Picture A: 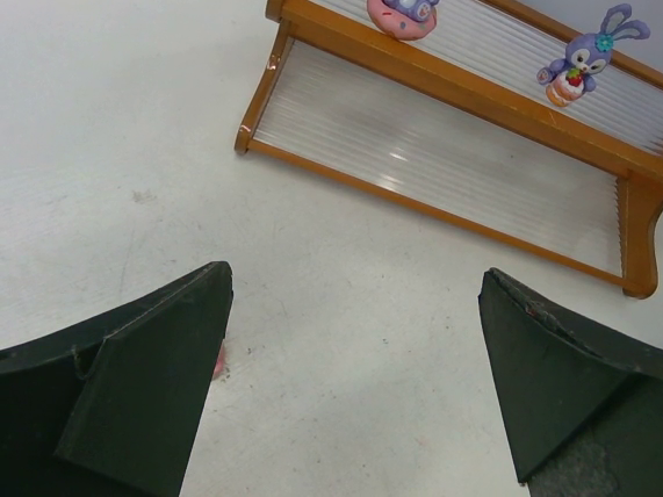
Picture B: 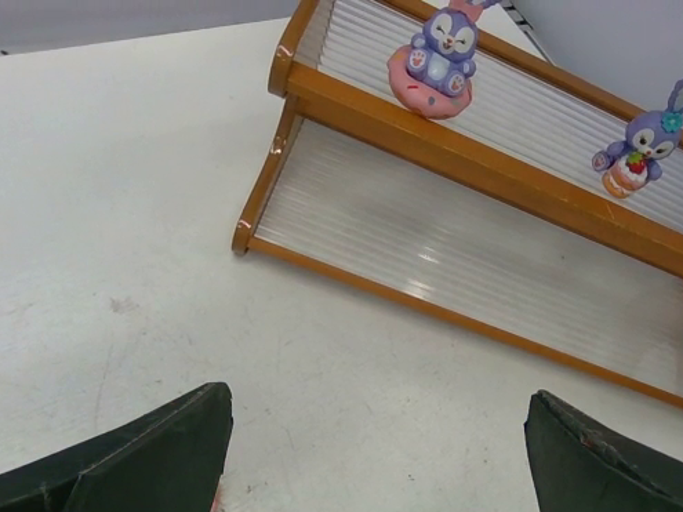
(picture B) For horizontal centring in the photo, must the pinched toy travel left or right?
left

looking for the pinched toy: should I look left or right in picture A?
right

